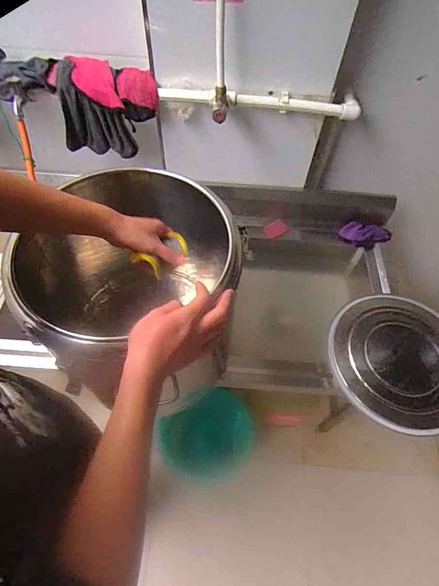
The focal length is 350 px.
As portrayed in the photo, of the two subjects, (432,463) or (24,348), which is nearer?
(24,348)

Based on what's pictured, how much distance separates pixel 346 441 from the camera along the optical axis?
4.911 feet

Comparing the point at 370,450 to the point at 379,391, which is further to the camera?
the point at 370,450

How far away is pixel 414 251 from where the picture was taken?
1633 millimetres

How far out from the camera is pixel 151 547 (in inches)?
53.42

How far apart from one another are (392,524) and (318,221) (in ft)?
4.008

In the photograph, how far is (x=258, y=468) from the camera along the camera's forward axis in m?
1.504

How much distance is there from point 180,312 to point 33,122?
772mm

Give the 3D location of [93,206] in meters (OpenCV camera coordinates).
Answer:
(-0.198, -0.136, 0.546)

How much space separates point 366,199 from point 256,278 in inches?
16.47

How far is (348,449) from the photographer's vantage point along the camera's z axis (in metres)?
1.490

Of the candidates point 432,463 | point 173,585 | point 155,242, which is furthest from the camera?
point 432,463

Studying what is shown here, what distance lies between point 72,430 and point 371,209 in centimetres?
101.5

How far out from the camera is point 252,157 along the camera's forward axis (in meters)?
0.980

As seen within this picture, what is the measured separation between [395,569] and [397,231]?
135.2 centimetres

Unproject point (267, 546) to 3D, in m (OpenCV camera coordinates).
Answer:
(0.188, 0.997, 1.370)

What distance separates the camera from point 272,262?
1.181 meters

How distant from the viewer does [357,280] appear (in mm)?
1124

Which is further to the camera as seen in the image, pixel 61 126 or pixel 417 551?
pixel 417 551

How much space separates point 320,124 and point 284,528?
146.8 cm

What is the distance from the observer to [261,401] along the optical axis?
1332 millimetres

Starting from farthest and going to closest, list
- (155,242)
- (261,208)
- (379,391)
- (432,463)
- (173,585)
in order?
(432,463) > (173,585) > (261,208) > (379,391) > (155,242)

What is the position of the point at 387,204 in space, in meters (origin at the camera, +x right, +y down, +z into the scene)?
(0.518, -0.271, 1.073)
